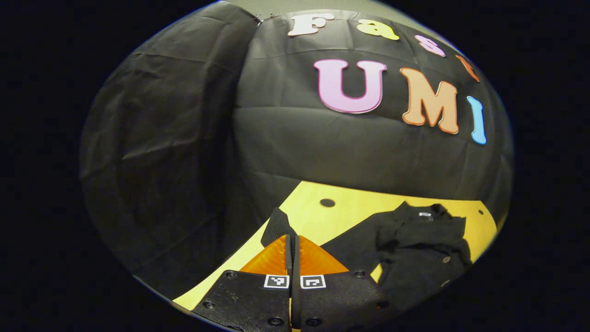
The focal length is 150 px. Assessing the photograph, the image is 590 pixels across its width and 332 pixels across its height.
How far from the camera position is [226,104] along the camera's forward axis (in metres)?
0.572

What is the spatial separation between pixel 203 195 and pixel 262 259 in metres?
0.547

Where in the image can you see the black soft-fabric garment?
(415,248)

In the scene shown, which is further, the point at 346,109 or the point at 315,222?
the point at 346,109

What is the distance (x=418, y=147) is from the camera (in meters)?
0.454

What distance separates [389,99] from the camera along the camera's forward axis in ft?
1.457

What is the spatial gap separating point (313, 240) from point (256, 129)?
0.585 meters

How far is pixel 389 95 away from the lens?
0.437m

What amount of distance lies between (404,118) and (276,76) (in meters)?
0.607

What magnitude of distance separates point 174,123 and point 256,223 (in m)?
0.771

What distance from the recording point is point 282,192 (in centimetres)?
71.3

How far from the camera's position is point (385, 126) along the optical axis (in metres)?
0.488

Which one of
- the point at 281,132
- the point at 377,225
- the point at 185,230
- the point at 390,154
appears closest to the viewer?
the point at 377,225

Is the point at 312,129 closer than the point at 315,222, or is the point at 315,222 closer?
the point at 315,222

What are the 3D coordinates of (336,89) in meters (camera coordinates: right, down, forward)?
(0.173, -0.366, 0.511)

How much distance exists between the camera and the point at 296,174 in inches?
25.97

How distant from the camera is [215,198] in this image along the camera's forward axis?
0.583 meters

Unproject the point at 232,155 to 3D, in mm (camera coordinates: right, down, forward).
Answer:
(-325, -68, 705)

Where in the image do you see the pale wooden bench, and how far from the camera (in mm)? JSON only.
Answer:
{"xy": [351, 207], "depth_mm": 424}
